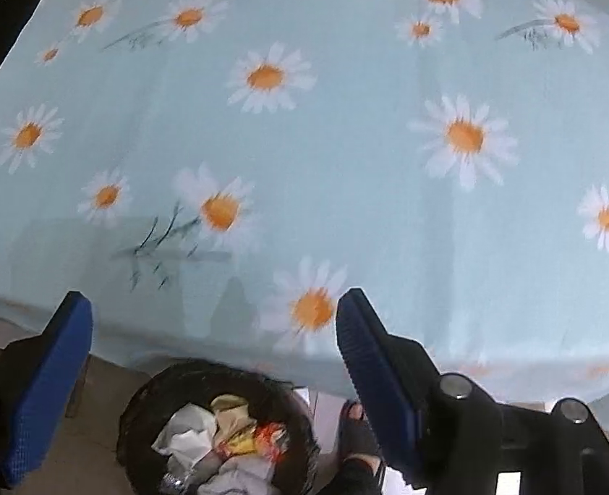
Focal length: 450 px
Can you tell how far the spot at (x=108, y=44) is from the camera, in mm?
306 mm.

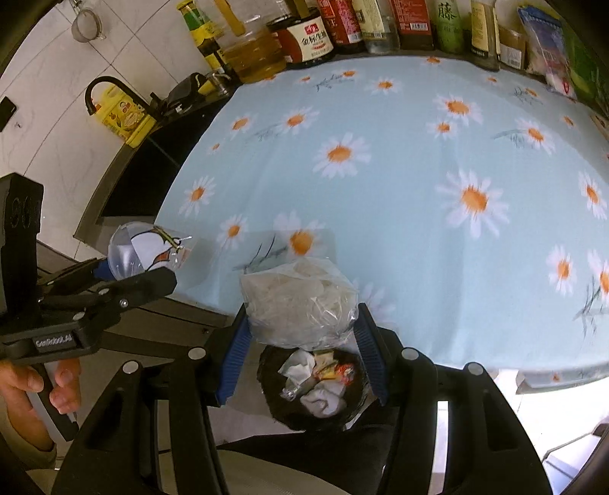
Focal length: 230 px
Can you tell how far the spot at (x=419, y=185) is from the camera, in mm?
169 mm.

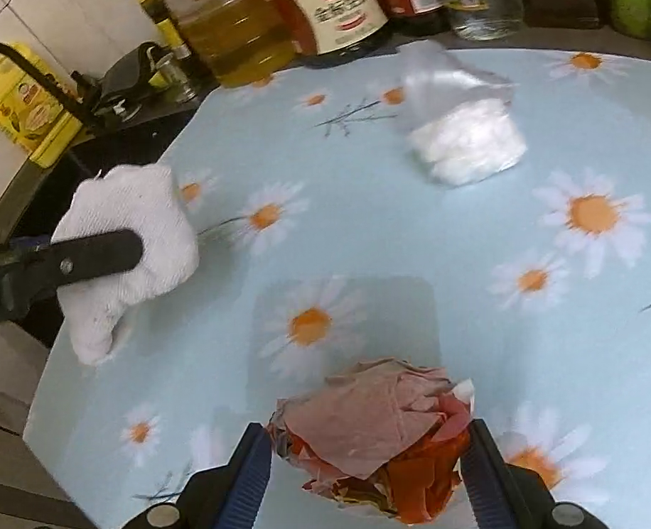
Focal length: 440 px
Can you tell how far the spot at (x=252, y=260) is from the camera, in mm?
277 mm.

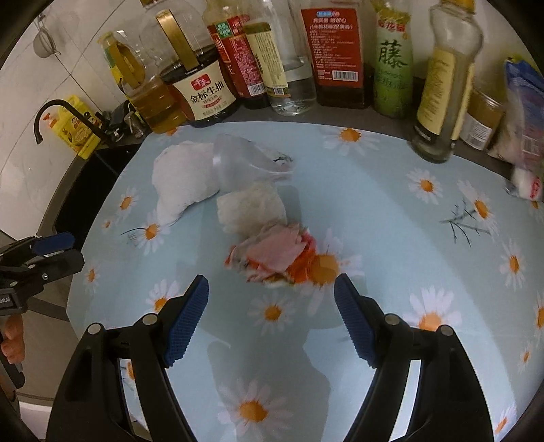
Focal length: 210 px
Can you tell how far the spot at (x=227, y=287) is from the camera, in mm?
174 mm.

